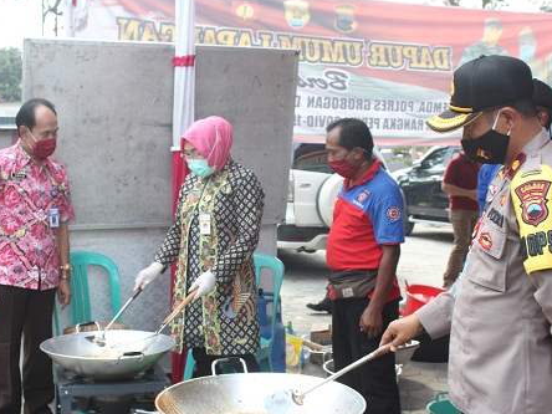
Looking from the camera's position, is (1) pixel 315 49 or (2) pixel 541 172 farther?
(1) pixel 315 49

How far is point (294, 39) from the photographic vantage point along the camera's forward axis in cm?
872

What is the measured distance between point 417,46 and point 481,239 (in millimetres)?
7466

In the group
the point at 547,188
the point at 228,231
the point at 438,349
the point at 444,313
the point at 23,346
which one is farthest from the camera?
the point at 438,349

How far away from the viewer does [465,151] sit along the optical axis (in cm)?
237

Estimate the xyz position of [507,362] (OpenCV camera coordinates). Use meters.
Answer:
(0.65, 0.44, 2.23)

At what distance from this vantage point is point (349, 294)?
4099mm

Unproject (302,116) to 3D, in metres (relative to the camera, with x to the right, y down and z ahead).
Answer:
(0.30, -1.02, 8.87)

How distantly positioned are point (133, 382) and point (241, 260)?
29.1 inches

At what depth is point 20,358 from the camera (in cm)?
462

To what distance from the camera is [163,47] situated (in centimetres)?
495

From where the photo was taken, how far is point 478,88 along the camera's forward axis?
2275mm

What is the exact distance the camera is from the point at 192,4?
451 centimetres

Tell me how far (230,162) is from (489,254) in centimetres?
195

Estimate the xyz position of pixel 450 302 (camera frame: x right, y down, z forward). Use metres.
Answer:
(0.57, 0.31, 2.59)

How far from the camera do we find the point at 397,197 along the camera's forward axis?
400cm

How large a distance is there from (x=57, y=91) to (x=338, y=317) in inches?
84.9

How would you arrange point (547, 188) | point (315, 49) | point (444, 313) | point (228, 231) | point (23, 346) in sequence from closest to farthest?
point (547, 188), point (444, 313), point (228, 231), point (23, 346), point (315, 49)

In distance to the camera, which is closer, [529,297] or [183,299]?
[529,297]

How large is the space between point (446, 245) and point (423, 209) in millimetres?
806

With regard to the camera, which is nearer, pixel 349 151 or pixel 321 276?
pixel 349 151

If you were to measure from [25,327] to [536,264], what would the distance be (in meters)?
3.20

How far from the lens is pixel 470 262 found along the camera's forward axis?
2.38 metres
